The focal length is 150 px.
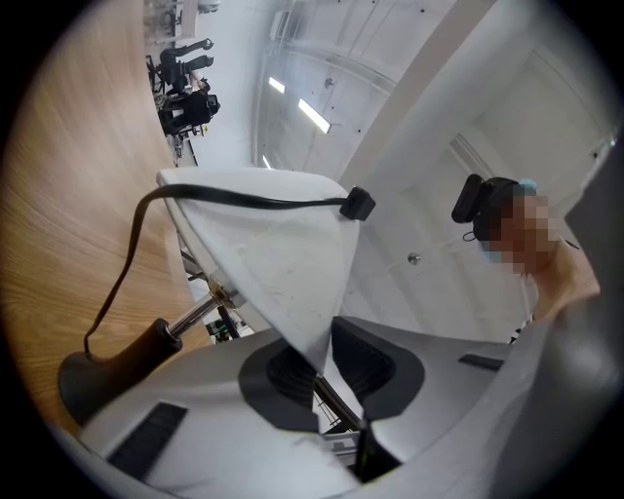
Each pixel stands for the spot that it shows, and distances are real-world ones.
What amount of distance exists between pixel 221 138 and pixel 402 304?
826.7cm

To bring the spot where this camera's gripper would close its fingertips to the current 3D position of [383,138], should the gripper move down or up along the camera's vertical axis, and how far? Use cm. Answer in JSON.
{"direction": "up", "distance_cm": 94.1}

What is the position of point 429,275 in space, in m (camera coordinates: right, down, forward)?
(2.196, 0.555, 2.452)

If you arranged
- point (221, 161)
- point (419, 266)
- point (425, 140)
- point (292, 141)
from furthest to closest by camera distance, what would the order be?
1. point (221, 161)
2. point (292, 141)
3. point (419, 266)
4. point (425, 140)

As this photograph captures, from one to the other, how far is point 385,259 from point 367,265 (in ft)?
2.139

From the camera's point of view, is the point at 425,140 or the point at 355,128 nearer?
the point at 425,140

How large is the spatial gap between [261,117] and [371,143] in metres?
5.773

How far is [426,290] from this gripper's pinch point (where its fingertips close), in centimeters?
348.2

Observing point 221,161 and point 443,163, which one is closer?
point 443,163

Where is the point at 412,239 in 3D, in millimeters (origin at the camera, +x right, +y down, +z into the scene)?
(1809, -148, 2502)

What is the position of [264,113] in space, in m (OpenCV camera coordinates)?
(-1.966, -5.012, 4.209)

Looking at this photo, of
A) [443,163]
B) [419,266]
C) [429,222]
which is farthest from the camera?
[419,266]

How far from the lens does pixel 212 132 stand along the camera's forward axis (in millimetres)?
3925

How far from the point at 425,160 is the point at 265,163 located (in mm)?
6263

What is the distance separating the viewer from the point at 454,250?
6.256ft

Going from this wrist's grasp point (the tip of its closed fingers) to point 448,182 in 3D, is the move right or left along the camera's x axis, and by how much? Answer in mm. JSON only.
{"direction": "right", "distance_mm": 1905}

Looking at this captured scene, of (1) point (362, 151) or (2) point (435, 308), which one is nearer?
(1) point (362, 151)

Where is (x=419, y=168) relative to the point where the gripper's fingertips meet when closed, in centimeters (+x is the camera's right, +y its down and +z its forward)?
(140.6, -114.7, 153.9)

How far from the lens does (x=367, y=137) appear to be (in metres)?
1.092

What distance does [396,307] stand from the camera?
135.44 inches

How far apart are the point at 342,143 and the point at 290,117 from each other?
247.3cm

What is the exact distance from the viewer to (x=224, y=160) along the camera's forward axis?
5.284 meters

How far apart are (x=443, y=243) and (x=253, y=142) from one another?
289.59 inches

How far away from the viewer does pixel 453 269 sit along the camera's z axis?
6.565ft

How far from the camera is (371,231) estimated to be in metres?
3.211

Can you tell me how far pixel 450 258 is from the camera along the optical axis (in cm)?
200.5

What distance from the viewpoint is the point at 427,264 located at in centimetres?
242.2
